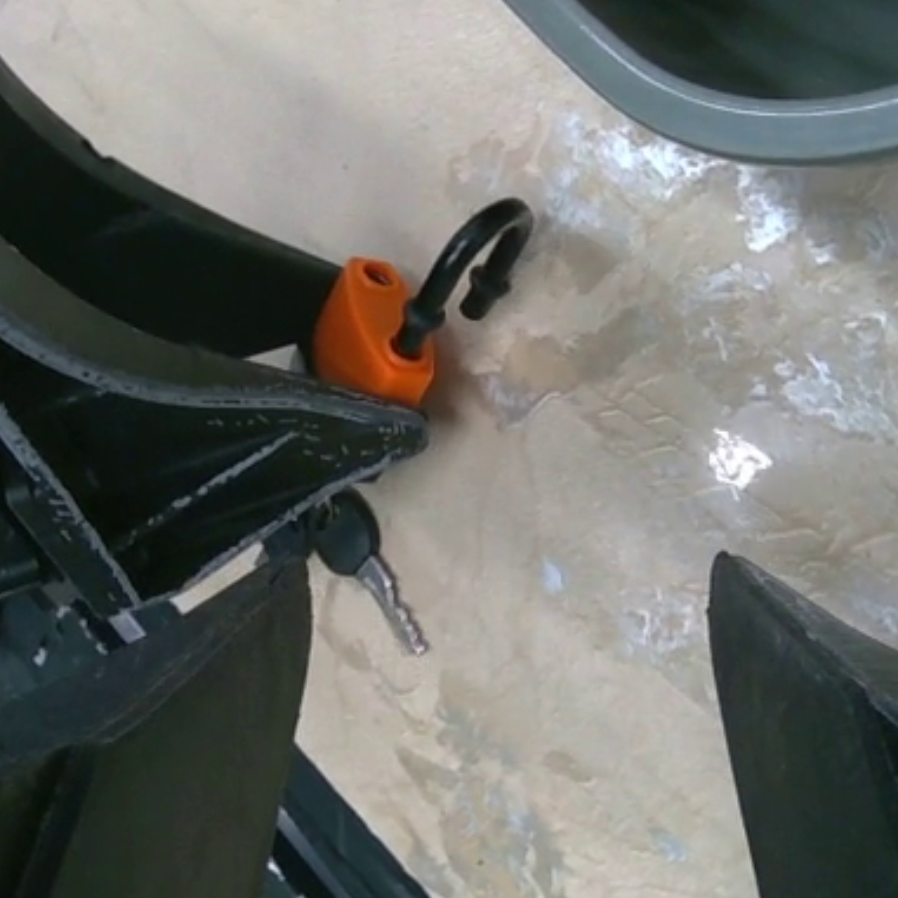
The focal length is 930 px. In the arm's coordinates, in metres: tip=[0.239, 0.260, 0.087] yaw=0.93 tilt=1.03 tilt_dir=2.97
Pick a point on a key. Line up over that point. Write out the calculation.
Key: at (345, 526)
Spot straight below the gripper: (708, 541)
Gap right in the picture ≈ -0.112 m
Gap up in the picture ≈ -0.001 m
Picture right, in the arm's axes = (cos(yaw), sin(yaw)) = (cos(0.93), sin(0.93)) = (0.598, 0.802)
Picture up, in the arm's axes = (-sin(yaw), cos(yaw)) = (-0.802, 0.598)
Move = gap right * picture right + gap up * picture up = -0.112 * (0.598, 0.802) + (-0.001) * (-0.802, 0.598) = (-0.066, -0.090) m
New position = tip + move = (0.239, 0.260) + (-0.066, -0.090) = (0.173, 0.170) m
Length of the move = sqrt((-0.066)^2 + (-0.090)^2) = 0.112 m
Already lined up (within 0.02 m)? 0.112 >= 0.02, so no
